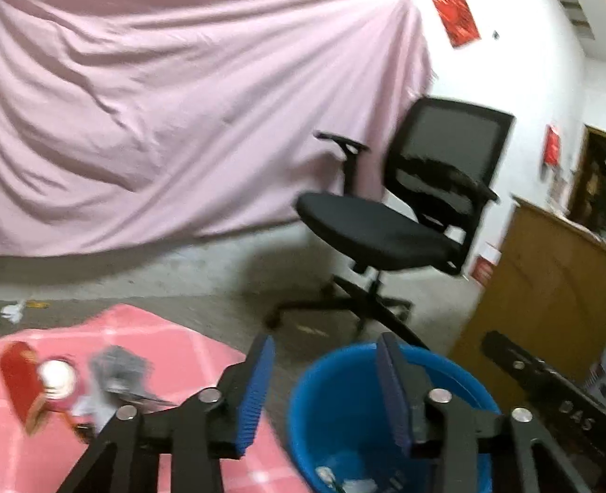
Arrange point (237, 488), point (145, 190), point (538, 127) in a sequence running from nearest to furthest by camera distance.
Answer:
point (237, 488)
point (145, 190)
point (538, 127)

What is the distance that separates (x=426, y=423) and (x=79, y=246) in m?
1.086

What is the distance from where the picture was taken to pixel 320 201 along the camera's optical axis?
3.011 ft

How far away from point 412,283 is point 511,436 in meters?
1.713

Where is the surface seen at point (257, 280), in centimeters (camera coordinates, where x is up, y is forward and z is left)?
(-14.8, 124.5, 20.2)

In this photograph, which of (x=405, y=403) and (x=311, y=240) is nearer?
(x=405, y=403)

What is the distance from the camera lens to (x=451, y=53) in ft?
3.645

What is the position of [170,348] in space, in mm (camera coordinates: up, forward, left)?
(-108, 276, 146)

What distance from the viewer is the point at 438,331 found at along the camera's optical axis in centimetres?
123.5

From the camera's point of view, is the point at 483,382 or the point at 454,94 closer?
the point at 483,382

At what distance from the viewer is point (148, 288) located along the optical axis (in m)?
1.046

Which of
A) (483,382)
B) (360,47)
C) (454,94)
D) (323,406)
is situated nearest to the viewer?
(323,406)

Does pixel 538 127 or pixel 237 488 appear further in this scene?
pixel 538 127

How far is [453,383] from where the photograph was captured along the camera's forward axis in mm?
332

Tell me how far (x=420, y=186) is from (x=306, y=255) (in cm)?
57.8

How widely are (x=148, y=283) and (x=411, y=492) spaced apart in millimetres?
1109

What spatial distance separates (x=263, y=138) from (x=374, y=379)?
2.802ft

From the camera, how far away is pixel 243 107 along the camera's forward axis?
2.895ft

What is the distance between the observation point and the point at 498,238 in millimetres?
1976

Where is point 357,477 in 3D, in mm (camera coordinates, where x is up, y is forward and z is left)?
(-408, 384, -91)

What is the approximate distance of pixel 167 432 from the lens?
0.206 feet

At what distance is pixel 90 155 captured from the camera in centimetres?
70.3

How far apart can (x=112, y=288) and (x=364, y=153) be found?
1.162 m
